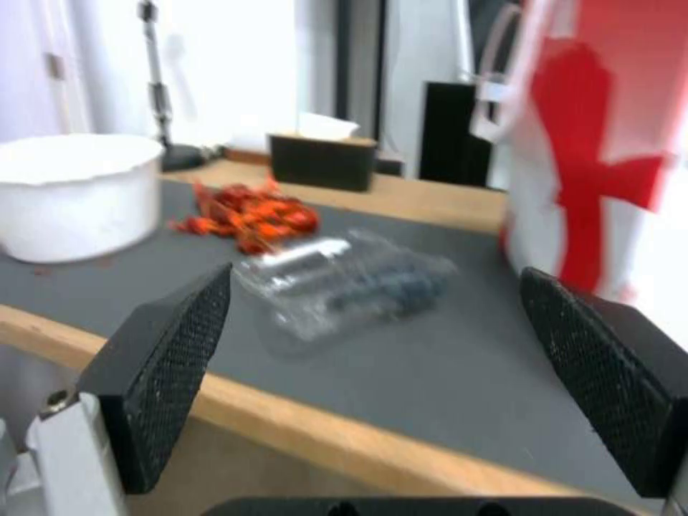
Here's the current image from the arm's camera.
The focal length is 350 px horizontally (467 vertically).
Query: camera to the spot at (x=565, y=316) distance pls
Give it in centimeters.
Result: 9.6 cm
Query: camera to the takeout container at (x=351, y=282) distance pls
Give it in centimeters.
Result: 43.5 cm
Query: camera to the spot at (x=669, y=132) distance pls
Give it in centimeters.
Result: 22.9 cm
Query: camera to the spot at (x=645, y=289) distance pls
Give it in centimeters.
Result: 25.8 cm
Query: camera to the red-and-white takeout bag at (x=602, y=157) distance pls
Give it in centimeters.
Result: 27.5 cm
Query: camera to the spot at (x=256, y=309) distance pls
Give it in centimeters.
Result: 38.7 cm
